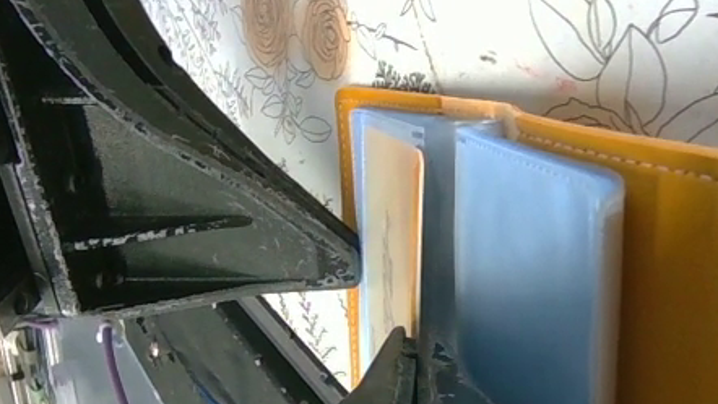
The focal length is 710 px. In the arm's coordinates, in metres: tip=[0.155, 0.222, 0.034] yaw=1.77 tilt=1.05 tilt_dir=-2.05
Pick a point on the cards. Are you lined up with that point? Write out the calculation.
Cards: pixel (532, 292)
Spot straight below the gripper: (517, 307)
Gap right in the picture ≈ 0.033 m
Gap up in the picture ≈ 0.020 m
Picture right, in the arm's axes = (cos(yaw), sin(yaw)) = (cos(1.77), sin(1.77)) = (-0.198, 0.980)
Picture up, in the arm's axes = (-sin(yaw), cos(yaw)) = (-0.980, -0.198)
Move = gap right · picture right + gap up · picture up = 0.033 · (-0.198, 0.980) + 0.020 · (-0.980, -0.198) = (-0.026, 0.028) m
New position = tip + move = (0.155, 0.222) + (-0.026, 0.028) = (0.129, 0.250) m
Distance to move = √((-0.026)² + 0.028²) = 0.038 m
Lined up (within 0.02 m)? 0.038 ≥ 0.02, so no
